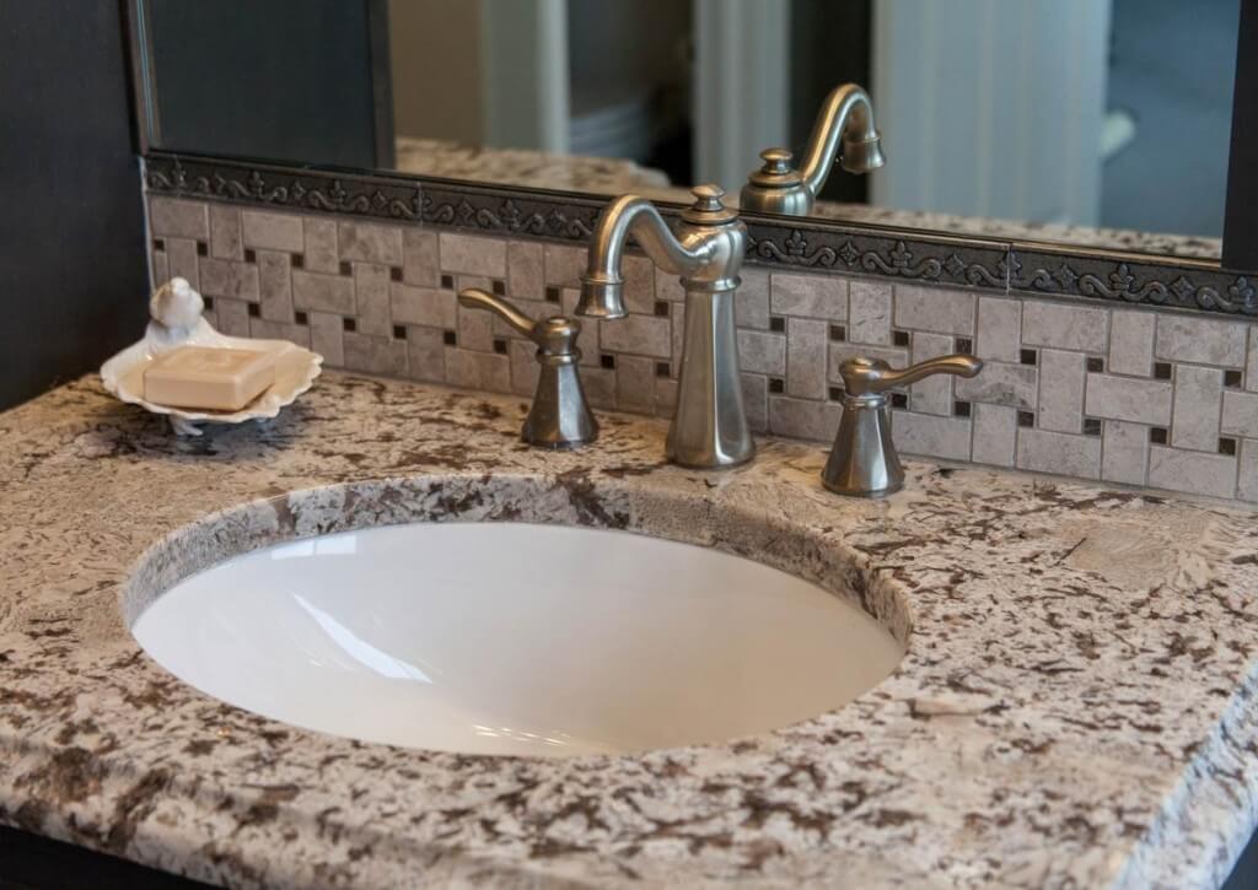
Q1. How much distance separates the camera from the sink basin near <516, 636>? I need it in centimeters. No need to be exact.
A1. 164 centimeters

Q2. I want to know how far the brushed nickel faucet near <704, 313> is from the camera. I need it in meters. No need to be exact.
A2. 1.63 meters

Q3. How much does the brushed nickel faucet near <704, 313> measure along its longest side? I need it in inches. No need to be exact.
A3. 6 inches

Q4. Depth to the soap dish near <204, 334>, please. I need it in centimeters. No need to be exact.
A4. 178 centimeters

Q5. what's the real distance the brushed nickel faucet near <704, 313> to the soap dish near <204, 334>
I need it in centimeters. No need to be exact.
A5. 35 centimeters

